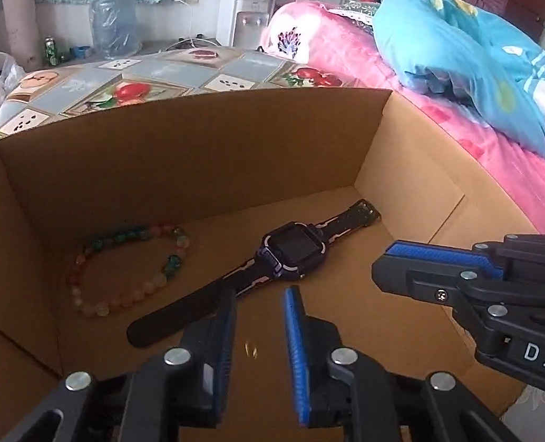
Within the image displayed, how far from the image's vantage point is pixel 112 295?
202 mm

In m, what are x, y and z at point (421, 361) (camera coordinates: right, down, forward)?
(0.114, 0.107, 0.211)

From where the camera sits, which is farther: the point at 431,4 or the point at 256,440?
the point at 431,4

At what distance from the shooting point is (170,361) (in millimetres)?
74

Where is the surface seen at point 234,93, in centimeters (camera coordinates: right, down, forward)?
(-2.4, -8.1, 19.4)

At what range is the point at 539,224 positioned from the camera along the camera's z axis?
30.1cm

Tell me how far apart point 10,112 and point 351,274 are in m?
0.477

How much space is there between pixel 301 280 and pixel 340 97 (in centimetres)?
14.3

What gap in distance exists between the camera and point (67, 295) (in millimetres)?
194

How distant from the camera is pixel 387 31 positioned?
443 mm

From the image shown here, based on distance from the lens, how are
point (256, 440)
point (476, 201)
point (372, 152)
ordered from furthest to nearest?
point (372, 152) → point (476, 201) → point (256, 440)

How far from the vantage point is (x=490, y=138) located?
0.406 meters

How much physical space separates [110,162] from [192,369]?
158 mm

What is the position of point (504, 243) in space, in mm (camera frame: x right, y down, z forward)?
(116, 12, 132)

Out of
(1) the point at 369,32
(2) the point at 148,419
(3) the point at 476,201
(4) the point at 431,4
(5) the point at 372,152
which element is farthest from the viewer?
(1) the point at 369,32

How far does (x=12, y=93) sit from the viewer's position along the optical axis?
0.361m

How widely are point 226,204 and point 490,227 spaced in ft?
0.679

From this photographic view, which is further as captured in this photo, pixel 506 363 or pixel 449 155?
pixel 449 155

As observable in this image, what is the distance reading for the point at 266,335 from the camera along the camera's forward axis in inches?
8.22

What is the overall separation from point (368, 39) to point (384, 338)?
24.11 inches

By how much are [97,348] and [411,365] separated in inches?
8.70

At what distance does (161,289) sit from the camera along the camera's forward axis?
0.707ft

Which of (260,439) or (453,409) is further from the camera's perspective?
(260,439)
